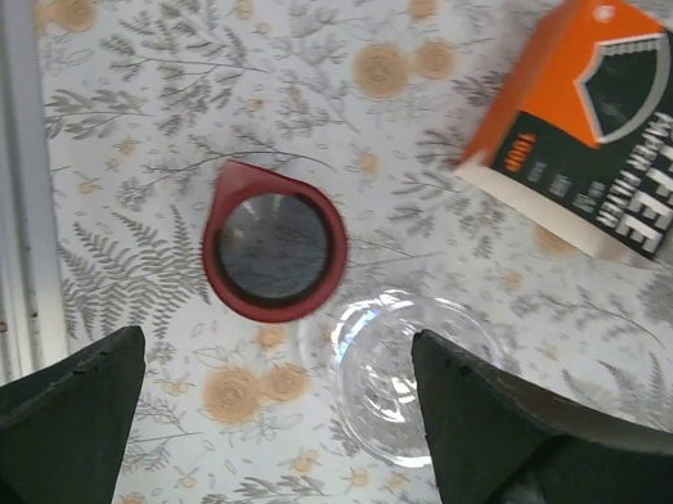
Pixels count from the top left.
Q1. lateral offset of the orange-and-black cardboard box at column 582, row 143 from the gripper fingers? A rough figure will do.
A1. 190 mm to the right

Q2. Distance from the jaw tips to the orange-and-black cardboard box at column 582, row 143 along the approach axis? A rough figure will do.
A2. 186 mm

